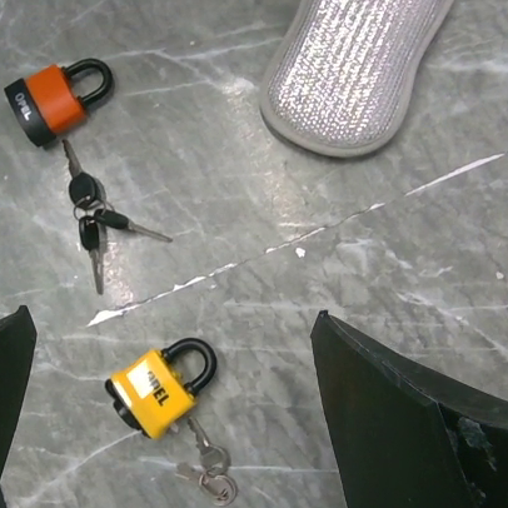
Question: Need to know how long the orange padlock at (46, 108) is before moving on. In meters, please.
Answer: Approx. 0.073m.

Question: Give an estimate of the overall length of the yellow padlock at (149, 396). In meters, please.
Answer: Approx. 0.071m.

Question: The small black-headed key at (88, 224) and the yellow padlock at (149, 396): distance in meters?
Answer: Approx. 0.119m.

